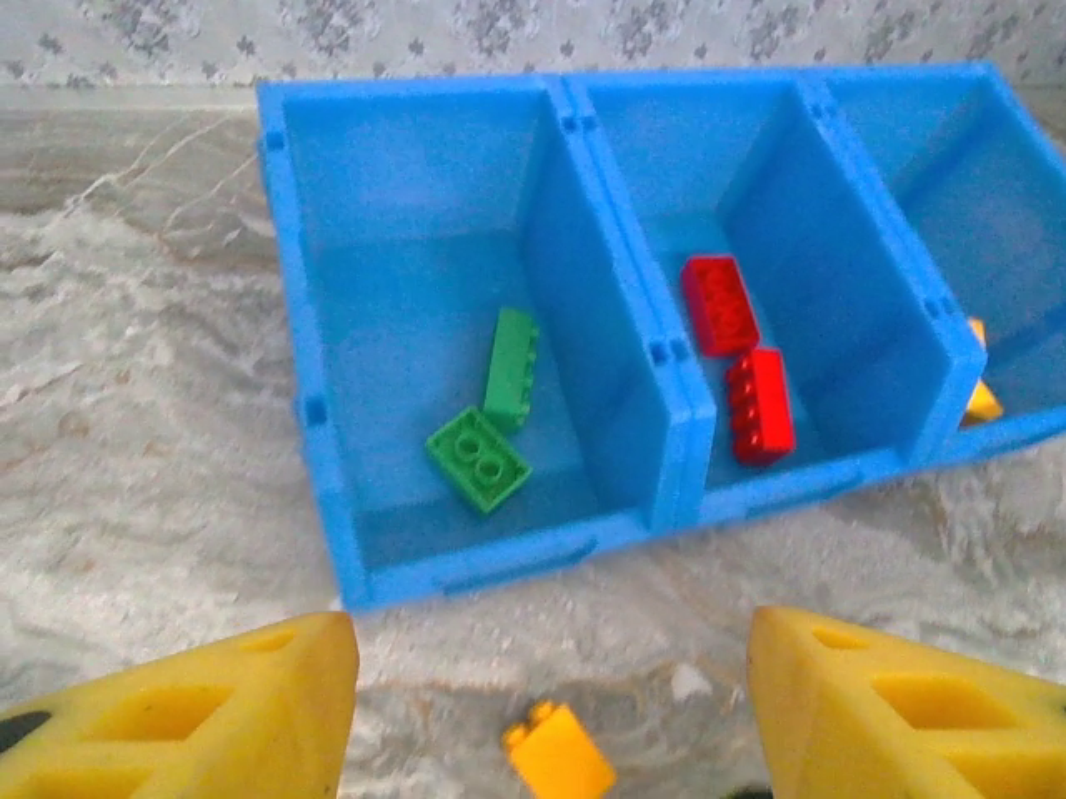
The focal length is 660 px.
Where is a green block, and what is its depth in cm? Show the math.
Pixel: (468, 448)
Edges: (447, 424), (508, 495)
Size in the image = √((508 − 447)² + (495 − 424)²) = 94 px
True size ≈ 4.9 cm
Distance from the camera = focal length × true size ÷ size in the image = 660 × 4.9 ÷ 94 = 34.4 cm
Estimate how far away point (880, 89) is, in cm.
40.2
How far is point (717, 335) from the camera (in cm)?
40.5
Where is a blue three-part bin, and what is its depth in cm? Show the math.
Pixel: (886, 203)
Edges: (649, 74), (713, 522)
Size in the image = √((713 − 649)² + (522 − 74)²) = 453 px
True size ≈ 24.2 cm
Distance from the camera = focal length × true size ÷ size in the image = 660 × 24.2 ÷ 453 = 35.3 cm
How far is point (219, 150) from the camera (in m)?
0.42
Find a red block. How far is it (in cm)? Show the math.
Pixel: (717, 295)
Edges: (689, 312), (747, 296)
Size in the image = √((747 − 689)² + (312 − 296)²) = 60 px
True size ≈ 3.8 cm
Distance from the camera = focal length × true size ÷ size in the image = 660 × 3.8 ÷ 60 = 41.8 cm
